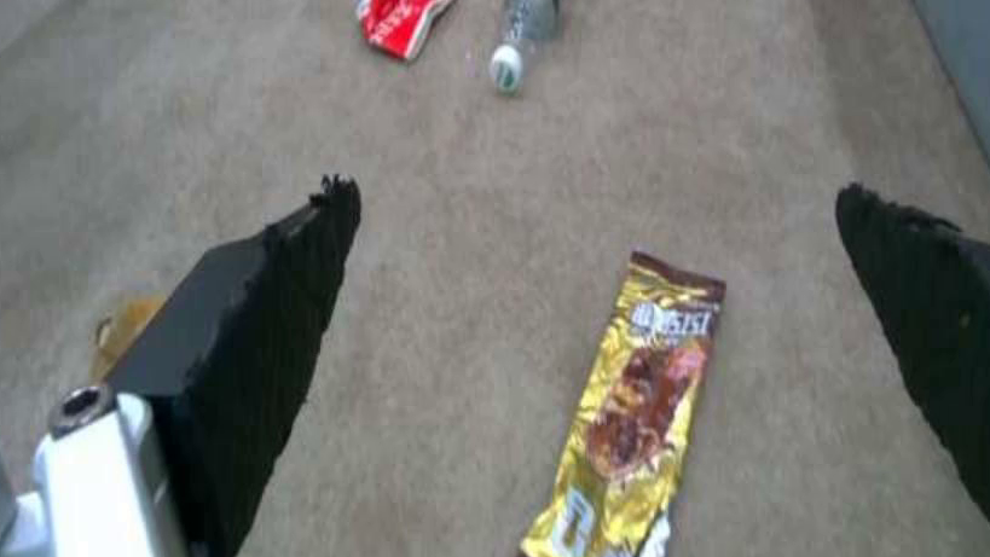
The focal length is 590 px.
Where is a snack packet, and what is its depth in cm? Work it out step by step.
Pixel: (619, 476)
Endpoints: (578, 408), (684, 449)
Size in pixels = √((684 - 578)² + (449 - 408)²) = 114 px
Physical size ≈ 7.1 cm
Distance from the camera = focal length · physical size / size in pixels = 590 · 7.1 / 114 = 36.7 cm
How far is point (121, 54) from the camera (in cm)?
71.7
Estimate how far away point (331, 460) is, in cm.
39.5
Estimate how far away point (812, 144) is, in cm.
55.1
